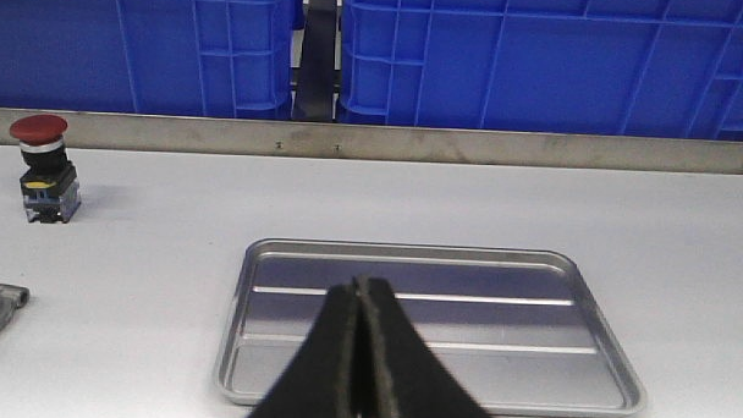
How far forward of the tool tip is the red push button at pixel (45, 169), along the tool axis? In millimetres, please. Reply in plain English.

Roughly 318 millimetres ahead of the tips.

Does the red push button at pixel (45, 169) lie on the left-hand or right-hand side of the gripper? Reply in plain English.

I'd say left.

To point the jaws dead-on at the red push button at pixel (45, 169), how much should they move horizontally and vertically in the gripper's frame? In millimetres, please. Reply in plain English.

Shift 229 millimetres to the left and 90 millimetres down.

